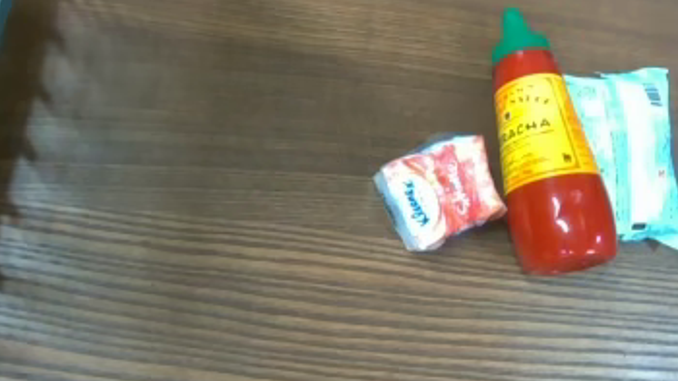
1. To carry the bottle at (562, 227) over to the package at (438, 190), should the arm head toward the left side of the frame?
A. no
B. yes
B.
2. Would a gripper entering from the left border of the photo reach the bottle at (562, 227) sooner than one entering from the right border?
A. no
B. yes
A.
